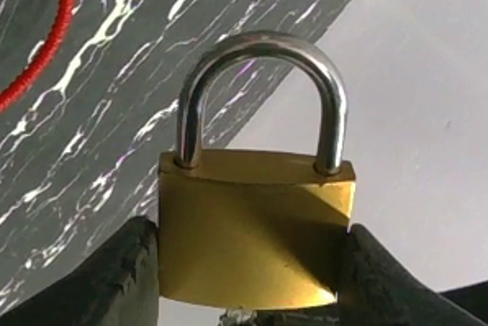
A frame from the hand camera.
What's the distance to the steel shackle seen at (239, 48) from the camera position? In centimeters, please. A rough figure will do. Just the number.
12
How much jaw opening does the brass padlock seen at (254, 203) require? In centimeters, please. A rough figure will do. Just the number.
4
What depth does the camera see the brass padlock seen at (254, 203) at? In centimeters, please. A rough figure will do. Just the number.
13
